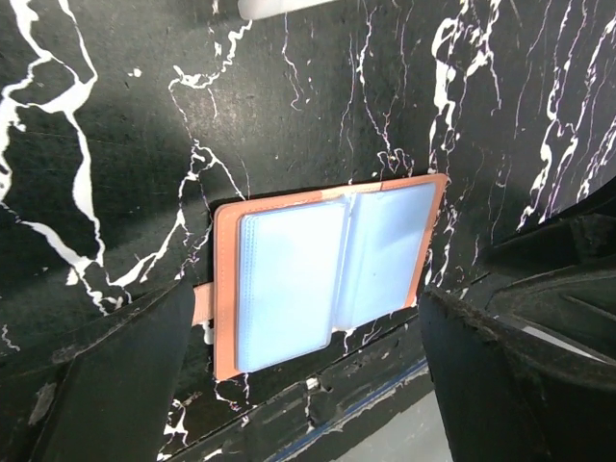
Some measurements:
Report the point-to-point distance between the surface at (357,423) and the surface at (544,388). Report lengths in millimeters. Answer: Around 325 mm
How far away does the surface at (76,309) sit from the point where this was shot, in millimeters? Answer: Around 170 mm
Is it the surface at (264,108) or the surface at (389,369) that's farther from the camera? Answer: The surface at (389,369)
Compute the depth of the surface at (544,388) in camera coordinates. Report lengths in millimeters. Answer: Around 67 mm
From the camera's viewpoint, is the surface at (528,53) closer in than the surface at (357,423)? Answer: Yes
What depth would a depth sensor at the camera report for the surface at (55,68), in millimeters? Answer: Around 133 mm
